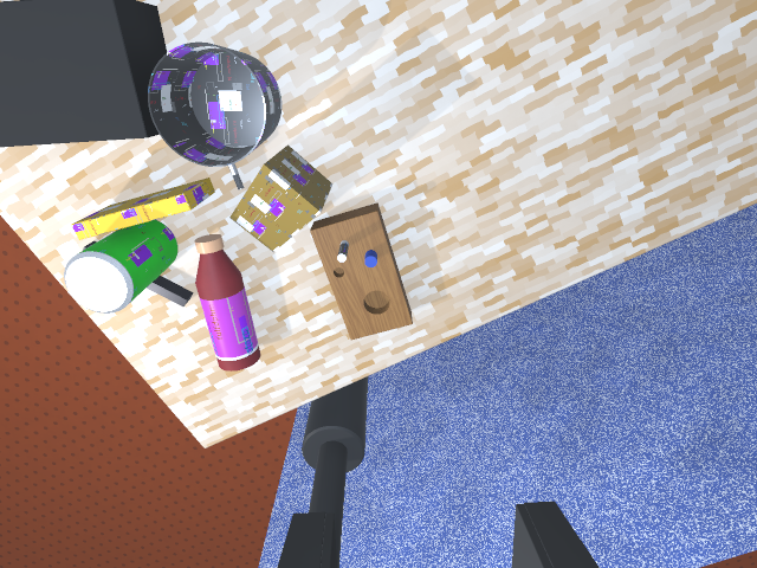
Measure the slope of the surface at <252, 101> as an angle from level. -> 0 deg
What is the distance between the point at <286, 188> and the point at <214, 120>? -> 0.151 m
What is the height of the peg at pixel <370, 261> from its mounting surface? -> 0.020 m
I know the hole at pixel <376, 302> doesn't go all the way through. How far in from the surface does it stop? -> 0.016 m
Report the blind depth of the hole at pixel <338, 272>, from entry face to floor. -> 0.012 m
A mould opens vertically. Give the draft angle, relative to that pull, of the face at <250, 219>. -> 43 deg
